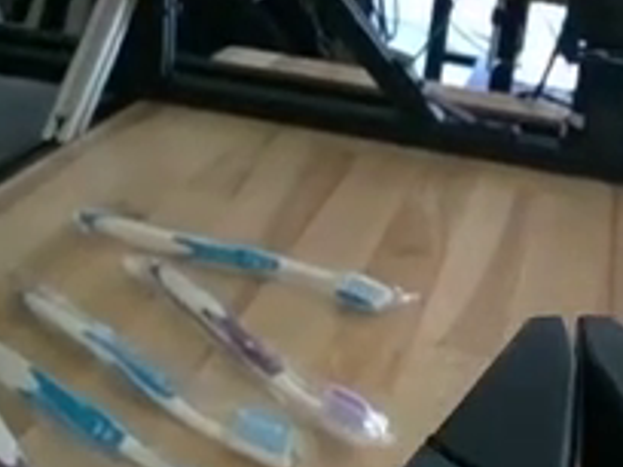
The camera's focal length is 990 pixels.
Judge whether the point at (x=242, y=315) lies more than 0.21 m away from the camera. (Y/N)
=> Y
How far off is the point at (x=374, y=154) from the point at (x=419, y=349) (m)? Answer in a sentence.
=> In the real scene, the point at (x=419, y=349) and the point at (x=374, y=154) are separated by 0.262 m, point to point.
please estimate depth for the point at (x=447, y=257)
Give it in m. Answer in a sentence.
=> From where the picture was taken, the point at (x=447, y=257) is about 0.582 m away.
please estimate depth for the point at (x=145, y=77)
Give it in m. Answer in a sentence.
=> From where the picture was taken, the point at (x=145, y=77) is about 0.781 m away.
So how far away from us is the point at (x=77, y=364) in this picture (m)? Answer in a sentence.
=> Looking through the camera, the point at (x=77, y=364) is about 0.456 m away.
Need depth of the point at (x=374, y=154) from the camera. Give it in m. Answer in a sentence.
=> The range from the camera to the point at (x=374, y=154) is 0.724 m.
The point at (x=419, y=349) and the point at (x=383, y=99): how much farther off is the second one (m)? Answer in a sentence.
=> Subtracting the depth of the point at (x=419, y=349) from that of the point at (x=383, y=99) gives 0.292 m.
